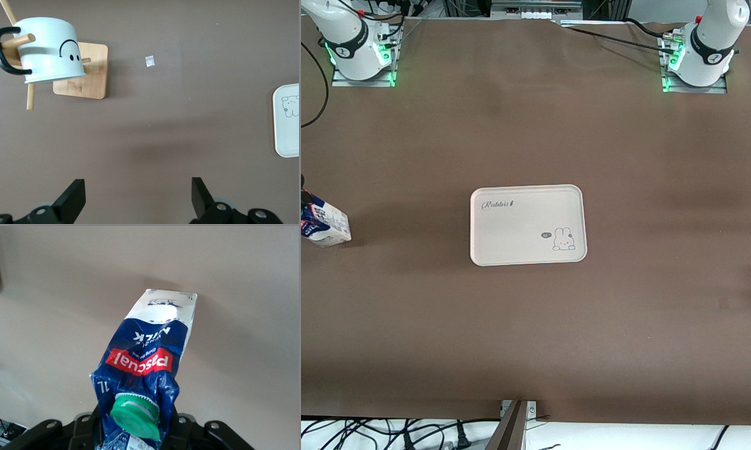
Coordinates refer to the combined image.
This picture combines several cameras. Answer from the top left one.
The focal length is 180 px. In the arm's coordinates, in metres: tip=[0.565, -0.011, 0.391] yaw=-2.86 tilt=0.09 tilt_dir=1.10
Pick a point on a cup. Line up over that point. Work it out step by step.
Cup: pixel (49, 49)
Where the gripper would land: (156, 113)
Offset right in the picture ~ -0.142 m
Offset up in the picture ~ 0.142 m
Picture right, in the arm's axes = (cos(yaw), sin(yaw)) = (cos(-2.86), sin(-2.86)) = (-0.961, -0.278)
Picture up, in the arm's axes = (-sin(yaw), cos(yaw)) = (0.278, -0.961)
Move = offset right * picture right + offset up * picture up = -0.142 * (-0.961, -0.278) + 0.142 * (0.278, -0.961) = (0.176, -0.097) m
Target = tip + move = (0.565, -0.011) + (0.176, -0.097) = (0.741, -0.108) m
Distance to move = sqrt(0.176**2 + (-0.097)**2) = 0.201 m
Lined up before the move (within 0.02 m)? 0.201 >= 0.02, so no
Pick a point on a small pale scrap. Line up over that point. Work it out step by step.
Small pale scrap: pixel (149, 61)
Where the gripper would land: (156, 113)
Offset right in the picture ~ -0.016 m
Offset up in the picture ~ 0.157 m
Picture right, in the arm's axes = (cos(yaw), sin(yaw)) = (cos(-2.86), sin(-2.86)) = (-0.961, -0.278)
Picture up, in the arm's axes = (-sin(yaw), cos(yaw)) = (0.278, -0.961)
Move = offset right * picture right + offset up * picture up = -0.016 * (-0.961, -0.278) + 0.157 * (0.278, -0.961) = (0.059, -0.146) m
Target = tip + move = (0.565, -0.011) + (0.059, -0.146) = (0.624, -0.157) m
Distance to move = sqrt(0.059**2 + (-0.146)**2) = 0.157 m
Lined up before the move (within 0.02 m)? 0.157 >= 0.02, so no
